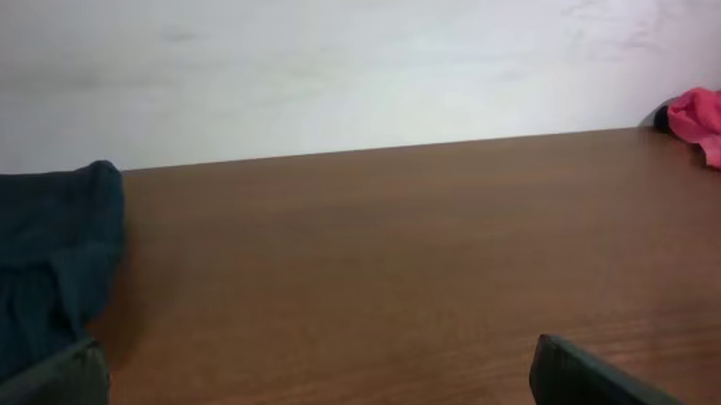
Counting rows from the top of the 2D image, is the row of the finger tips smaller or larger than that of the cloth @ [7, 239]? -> The row number is larger for the finger tips.
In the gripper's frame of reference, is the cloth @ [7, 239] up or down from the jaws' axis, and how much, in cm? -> The up/down offset of the cloth @ [7, 239] from the tool axis, in gripper coordinates, is 11.8 cm down.
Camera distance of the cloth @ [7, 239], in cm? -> The cloth @ [7, 239] appears at a camera distance of 37.1 cm.
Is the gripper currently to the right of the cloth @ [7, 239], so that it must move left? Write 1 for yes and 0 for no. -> 1
